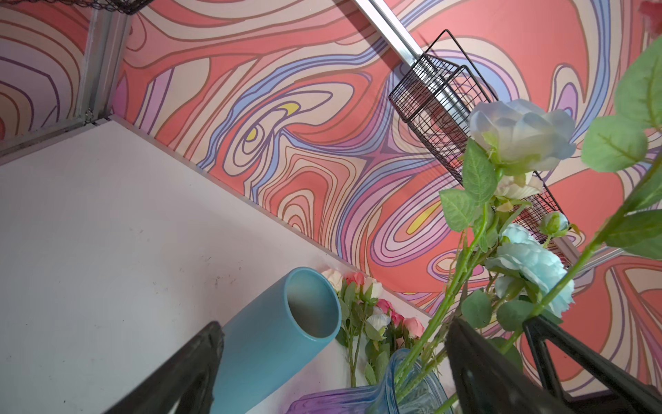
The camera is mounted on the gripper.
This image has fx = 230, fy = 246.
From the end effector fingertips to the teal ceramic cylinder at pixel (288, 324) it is 119 millimeters.
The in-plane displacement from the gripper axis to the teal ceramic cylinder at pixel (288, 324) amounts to 37 millimeters to the left and 87 millimeters down.
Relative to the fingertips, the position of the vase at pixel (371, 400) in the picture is lower.
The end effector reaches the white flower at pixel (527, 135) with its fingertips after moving 166 millimeters to the right, 48 millimeters up and 134 millimeters forward.
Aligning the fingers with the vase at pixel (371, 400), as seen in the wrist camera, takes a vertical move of 203 millimeters down.
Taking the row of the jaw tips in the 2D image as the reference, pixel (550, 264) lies above it.
